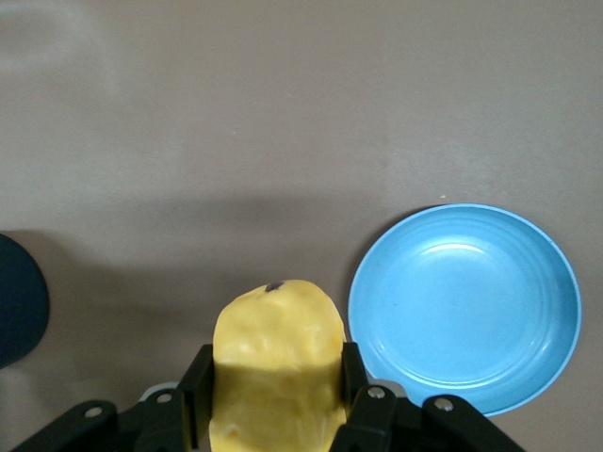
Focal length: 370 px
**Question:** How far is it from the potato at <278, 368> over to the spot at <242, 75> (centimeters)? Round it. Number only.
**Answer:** 30

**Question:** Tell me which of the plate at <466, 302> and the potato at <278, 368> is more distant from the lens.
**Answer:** plate

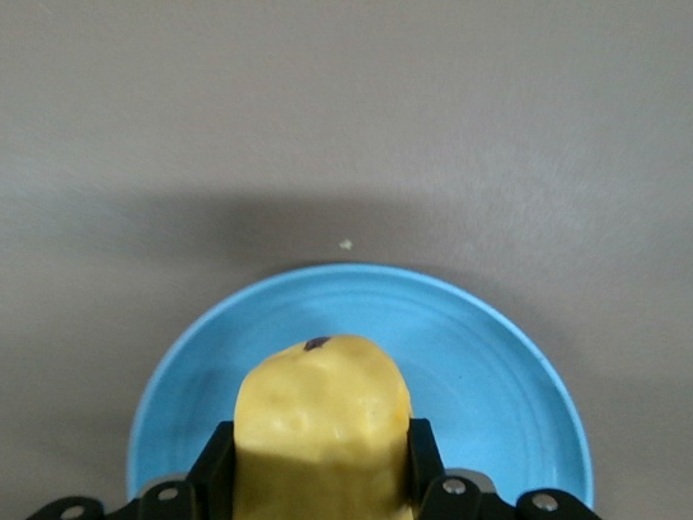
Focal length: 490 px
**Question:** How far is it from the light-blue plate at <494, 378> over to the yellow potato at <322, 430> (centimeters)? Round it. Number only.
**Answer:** 11

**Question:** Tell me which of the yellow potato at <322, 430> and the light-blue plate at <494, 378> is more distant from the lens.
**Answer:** light-blue plate

